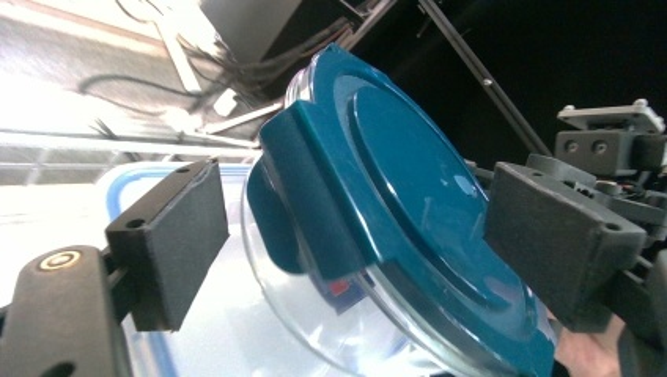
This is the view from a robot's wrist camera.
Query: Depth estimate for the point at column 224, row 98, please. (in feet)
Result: The depth of the point at column 224, row 98 is 6.1 feet.
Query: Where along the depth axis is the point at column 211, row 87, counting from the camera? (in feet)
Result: In this image, the depth of the point at column 211, row 87 is roughly 6.2 feet.
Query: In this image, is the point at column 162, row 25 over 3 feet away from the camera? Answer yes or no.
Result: Yes
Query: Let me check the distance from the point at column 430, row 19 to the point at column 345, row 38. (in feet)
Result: The distance from the point at column 430, row 19 to the point at column 345, row 38 is 1.3 feet.
